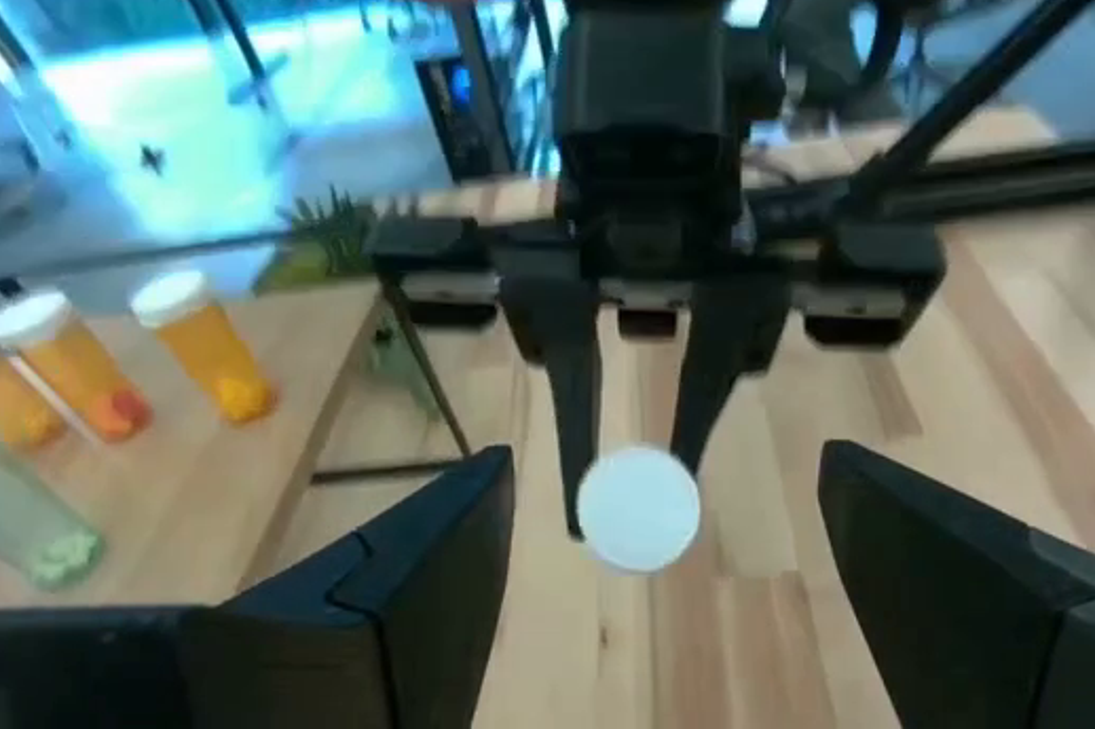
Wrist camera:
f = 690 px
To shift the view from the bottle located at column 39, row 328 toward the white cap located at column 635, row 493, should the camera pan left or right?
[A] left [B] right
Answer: [B] right
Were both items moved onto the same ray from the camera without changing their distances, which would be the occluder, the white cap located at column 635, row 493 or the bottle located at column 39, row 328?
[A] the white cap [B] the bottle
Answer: [A] the white cap
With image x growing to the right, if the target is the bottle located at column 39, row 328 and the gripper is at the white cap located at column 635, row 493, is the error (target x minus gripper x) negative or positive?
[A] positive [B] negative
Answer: [B] negative
